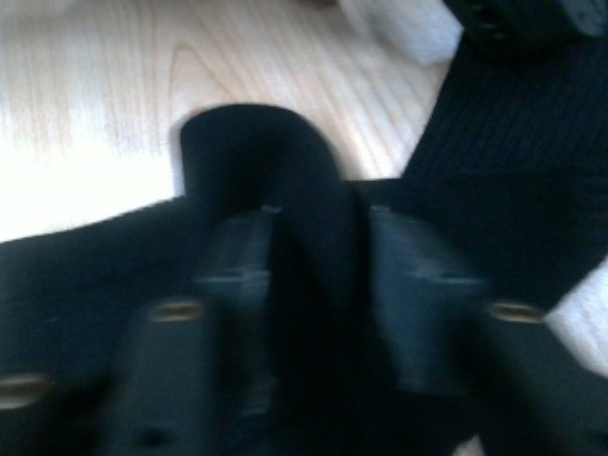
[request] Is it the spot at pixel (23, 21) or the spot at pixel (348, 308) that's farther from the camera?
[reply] spot at pixel (23, 21)
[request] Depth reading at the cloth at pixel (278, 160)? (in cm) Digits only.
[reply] 11.1
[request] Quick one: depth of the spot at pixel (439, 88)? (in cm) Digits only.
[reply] 12.7
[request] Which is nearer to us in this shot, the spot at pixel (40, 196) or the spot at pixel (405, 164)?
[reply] spot at pixel (405, 164)
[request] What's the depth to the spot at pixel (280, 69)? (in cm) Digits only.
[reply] 13.9
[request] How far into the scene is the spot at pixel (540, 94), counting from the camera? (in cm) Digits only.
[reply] 10.0
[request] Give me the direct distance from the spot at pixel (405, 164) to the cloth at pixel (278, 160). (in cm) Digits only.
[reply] 3.3
